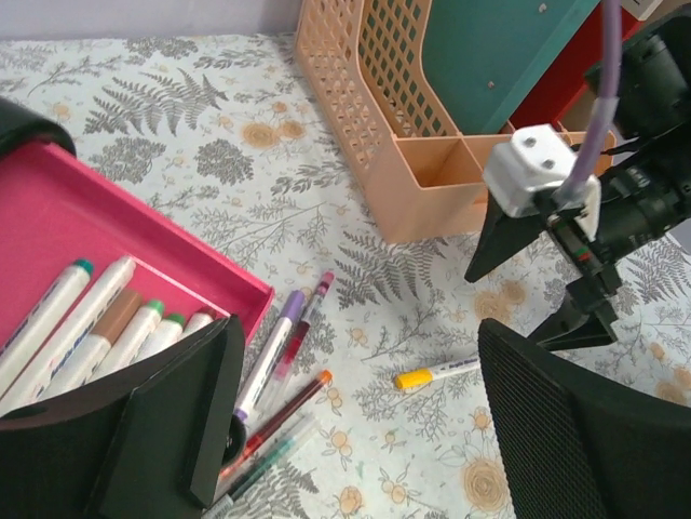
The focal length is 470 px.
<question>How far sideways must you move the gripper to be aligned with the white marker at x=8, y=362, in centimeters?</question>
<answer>16.0 cm left</answer>
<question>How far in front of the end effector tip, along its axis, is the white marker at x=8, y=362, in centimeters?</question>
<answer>about 1.8 cm</answer>
